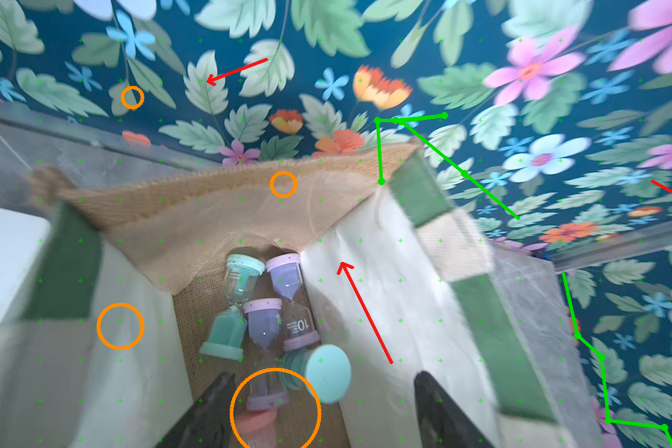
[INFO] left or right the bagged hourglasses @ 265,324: left
